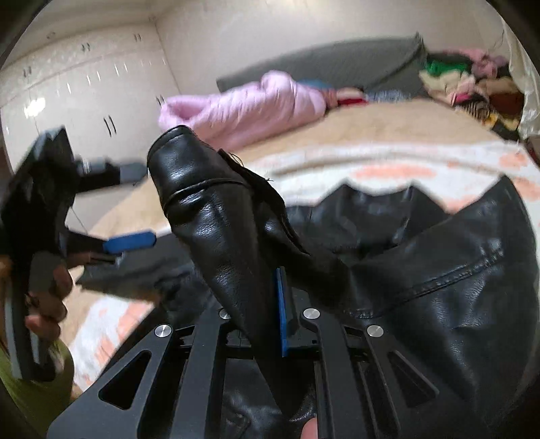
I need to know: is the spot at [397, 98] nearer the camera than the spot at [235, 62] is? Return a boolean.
true

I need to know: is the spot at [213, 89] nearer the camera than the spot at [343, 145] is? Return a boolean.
false

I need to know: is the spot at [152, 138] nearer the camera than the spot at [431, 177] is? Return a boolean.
false

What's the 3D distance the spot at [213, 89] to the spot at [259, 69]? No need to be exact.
about 0.7 m

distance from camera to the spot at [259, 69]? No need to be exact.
about 1.7 m

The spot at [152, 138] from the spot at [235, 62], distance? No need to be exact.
about 1.3 m

